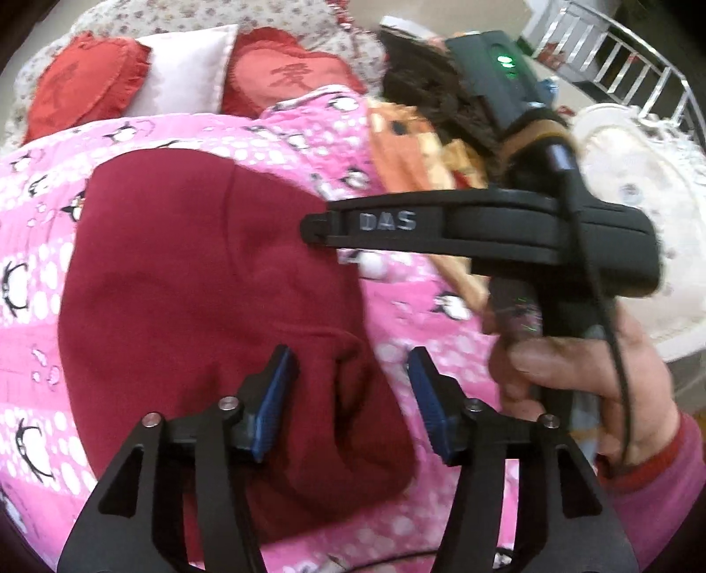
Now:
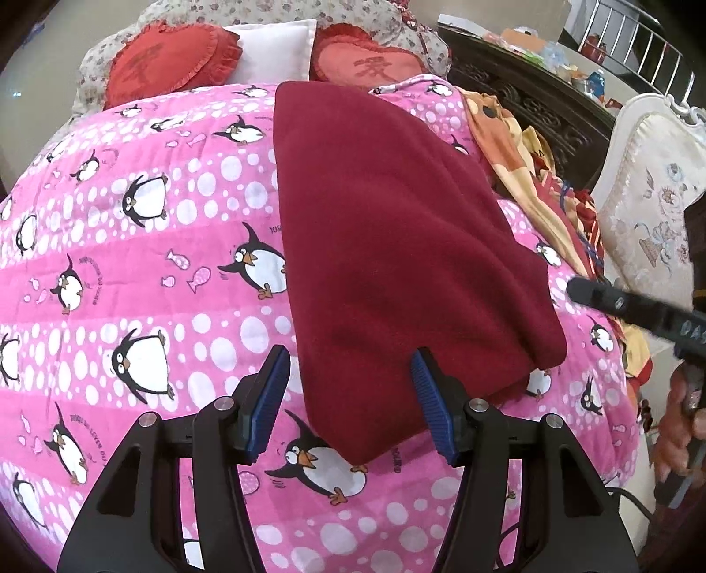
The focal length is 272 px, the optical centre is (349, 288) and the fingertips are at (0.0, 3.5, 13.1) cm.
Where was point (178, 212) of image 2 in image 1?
[35, 305]
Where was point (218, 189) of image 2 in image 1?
[59, 282]
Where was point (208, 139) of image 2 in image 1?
[56, 217]
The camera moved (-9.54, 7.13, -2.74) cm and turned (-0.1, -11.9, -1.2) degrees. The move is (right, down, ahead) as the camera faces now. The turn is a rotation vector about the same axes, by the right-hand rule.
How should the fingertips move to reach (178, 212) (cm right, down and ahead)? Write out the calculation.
Same point in image 1: (35, 305)
Lens distortion: too large to triangulate
Depth by eye ~ 18.6 cm
Right of the camera ~ -14.0 cm
Down from the camera ~ -6.3 cm
From the fingertips = (right, down, depth) - fingertips = (-14.0, -6.3, 18.6) - (0.0, 3.5, 13.1) = (-14.0, -9.8, 5.5) cm
Is that point where the fingertips would close? no
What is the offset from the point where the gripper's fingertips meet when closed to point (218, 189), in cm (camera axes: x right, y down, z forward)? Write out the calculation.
Same point in image 1: (59, 282)
Lens distortion: too large to triangulate
Depth by eye ~ 19.4 cm
Right of the camera ~ -10.7 cm
Down from the camera ~ -8.1 cm
From the fingertips = (right, down, depth) - fingertips = (-10.7, -8.1, 19.4) - (0.0, 3.5, 13.1) = (-10.7, -11.6, 6.3) cm
Is that point where the fingertips would close? no
